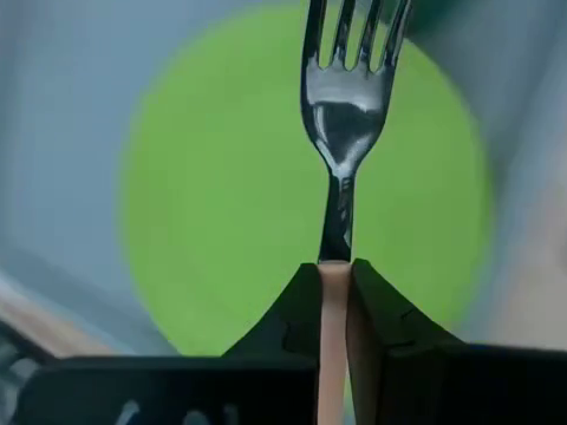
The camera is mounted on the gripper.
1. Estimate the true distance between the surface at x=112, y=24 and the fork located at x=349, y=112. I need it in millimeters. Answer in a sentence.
The real-world distance between the surface at x=112, y=24 and the fork located at x=349, y=112 is approximately 297 millimeters.
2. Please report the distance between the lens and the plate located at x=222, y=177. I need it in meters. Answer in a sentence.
In camera coordinates, the plate located at x=222, y=177 has a depth of 0.265 meters.
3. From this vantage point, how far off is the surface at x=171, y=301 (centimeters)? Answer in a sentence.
In camera coordinates, the surface at x=171, y=301 has a depth of 28.3 centimeters.
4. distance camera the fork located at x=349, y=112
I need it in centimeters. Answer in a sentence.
Seen from the camera, the fork located at x=349, y=112 lies at a depth of 10.2 centimeters.
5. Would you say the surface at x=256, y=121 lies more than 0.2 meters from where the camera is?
Yes.
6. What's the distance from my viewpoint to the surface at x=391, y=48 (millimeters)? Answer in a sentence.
From the lens, the surface at x=391, y=48 is about 100 millimeters away.
